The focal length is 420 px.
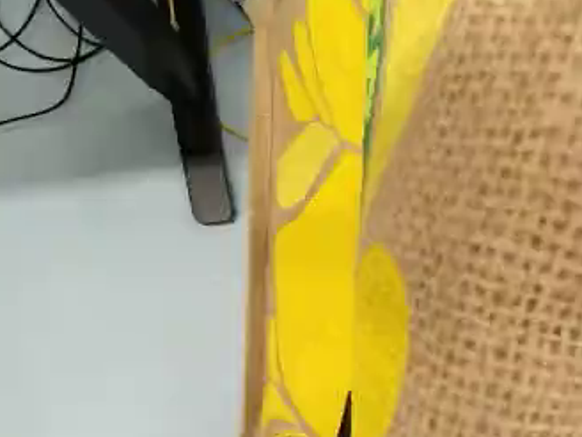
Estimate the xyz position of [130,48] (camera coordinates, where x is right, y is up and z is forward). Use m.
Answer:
(-0.182, 0.196, 0.632)

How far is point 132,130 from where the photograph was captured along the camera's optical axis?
0.902 metres

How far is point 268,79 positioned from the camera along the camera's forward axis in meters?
0.293

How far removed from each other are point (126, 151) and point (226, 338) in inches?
14.77

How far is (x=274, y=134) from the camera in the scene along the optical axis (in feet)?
0.934

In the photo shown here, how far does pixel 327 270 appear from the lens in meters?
0.217

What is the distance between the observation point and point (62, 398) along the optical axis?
0.845m

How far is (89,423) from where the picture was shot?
830 millimetres

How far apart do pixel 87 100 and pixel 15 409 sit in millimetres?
568

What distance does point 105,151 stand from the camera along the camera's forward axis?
2.962ft

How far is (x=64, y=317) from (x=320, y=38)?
809mm

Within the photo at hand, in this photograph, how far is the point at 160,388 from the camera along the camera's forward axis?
2.689 feet

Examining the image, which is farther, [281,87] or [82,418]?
[82,418]

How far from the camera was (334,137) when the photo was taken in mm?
218

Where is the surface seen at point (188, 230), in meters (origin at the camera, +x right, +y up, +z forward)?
(-0.177, -0.028, 0.858)

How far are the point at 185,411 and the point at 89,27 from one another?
0.598m

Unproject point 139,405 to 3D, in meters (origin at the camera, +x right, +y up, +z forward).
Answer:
(-0.275, -0.345, 0.821)

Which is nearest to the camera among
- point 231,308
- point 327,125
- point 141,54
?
point 327,125

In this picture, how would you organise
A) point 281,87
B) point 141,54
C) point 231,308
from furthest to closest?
point 231,308 → point 141,54 → point 281,87

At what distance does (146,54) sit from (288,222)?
0.466 m

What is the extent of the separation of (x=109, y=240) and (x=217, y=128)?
281 mm

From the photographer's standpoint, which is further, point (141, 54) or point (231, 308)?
point (231, 308)

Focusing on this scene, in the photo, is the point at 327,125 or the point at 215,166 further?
the point at 215,166
